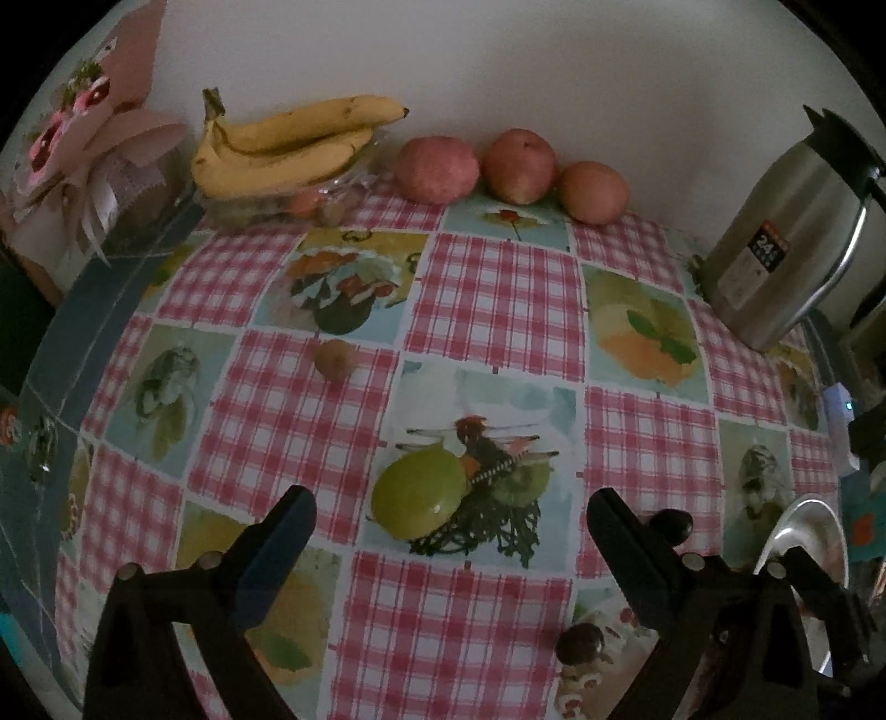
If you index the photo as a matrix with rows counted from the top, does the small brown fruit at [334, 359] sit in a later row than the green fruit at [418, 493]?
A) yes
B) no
B

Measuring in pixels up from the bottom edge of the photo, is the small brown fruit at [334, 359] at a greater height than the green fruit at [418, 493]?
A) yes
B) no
A

